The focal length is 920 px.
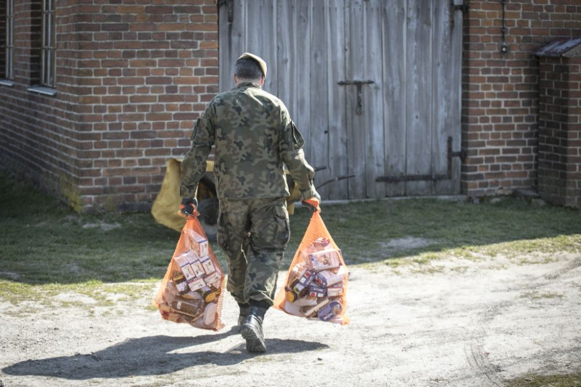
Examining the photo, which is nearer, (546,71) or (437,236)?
(437,236)

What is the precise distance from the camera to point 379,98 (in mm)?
10422

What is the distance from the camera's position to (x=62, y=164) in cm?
1009

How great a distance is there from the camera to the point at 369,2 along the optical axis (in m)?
10.2

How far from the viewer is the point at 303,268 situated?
5945 mm

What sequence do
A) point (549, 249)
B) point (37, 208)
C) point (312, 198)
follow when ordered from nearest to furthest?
point (312, 198)
point (549, 249)
point (37, 208)

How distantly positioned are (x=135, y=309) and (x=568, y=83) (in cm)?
615

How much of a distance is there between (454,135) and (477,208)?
959 mm

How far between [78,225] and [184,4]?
251 centimetres

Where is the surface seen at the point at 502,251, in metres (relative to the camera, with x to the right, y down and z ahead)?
(1.94, 0.53, 8.40)

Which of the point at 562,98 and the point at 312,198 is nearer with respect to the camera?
the point at 312,198

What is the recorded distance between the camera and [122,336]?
230 inches

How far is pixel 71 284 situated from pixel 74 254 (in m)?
1.10

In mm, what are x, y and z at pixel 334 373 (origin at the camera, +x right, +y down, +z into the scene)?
(245, 1003, 5121)

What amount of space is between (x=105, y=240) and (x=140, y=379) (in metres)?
3.83

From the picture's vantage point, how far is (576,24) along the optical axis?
11000 mm

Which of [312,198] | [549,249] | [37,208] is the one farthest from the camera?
[37,208]

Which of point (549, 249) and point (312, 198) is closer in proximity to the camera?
point (312, 198)

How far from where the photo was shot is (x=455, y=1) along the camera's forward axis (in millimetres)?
10500

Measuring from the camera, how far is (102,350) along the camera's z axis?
555 centimetres

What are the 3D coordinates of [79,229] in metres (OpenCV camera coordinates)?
(-2.07, 0.36, 9.01)

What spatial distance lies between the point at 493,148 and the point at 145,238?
435 centimetres

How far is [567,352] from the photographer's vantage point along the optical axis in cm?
545
